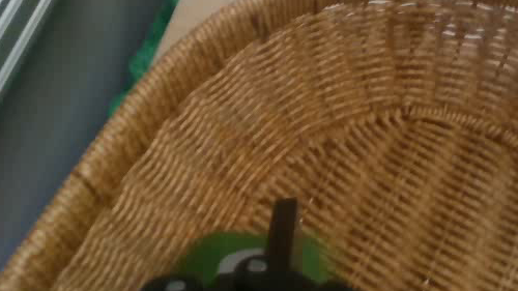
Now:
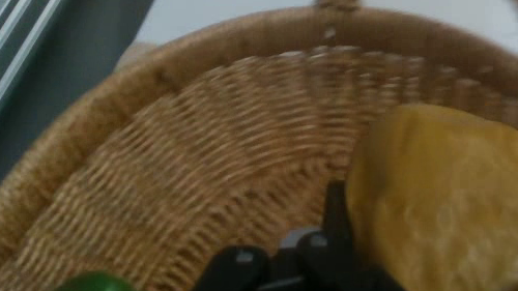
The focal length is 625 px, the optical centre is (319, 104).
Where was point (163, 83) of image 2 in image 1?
[255, 28]
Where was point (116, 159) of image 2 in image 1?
[204, 107]
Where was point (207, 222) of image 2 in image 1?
[286, 172]
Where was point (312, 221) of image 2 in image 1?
[392, 171]
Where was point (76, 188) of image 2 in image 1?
[167, 135]
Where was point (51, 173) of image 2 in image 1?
[150, 118]
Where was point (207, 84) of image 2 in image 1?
[294, 31]
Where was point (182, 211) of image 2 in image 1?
[261, 161]
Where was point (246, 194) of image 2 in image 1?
[323, 144]
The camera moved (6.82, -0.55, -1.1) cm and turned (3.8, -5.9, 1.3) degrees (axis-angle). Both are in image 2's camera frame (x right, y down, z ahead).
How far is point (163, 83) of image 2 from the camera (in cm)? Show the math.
Same point in image 1: (255, 28)
Lens distortion: small
Without the rotation = (255, 28) rotated by (-3.8, 5.9, -1.3) degrees = (319, 71)
Disparity in x = 319 - 163 = 156 px
Pixels from centre = 319 - 319 = 0 px
Depth = (focal length · move right - pixels from centre · move ahead) / disparity = (625 · 6.82 - 0 · (-1.1)) / 156 = (4262.5 - 0) / 156 = 4262.5 / 156 = 27.3 cm
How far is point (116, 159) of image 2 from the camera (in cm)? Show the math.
Same point in image 1: (204, 107)
Lens distortion: small
Without the rotation = (204, 107) rotated by (-3.8, 5.9, -1.3) degrees = (270, 150)
Disparity in x = 270 - 116 = 154 px
Pixels from centre = 270 - 319 = -49 px
Depth = (focal length · move right - pixels from centre · move ahead) / disparity = (625 · 6.82 - (-49) · (-1.1)) / 154 = (4262.5 - 53.9) / 154 = 4208.6 / 154 = 27.3 cm
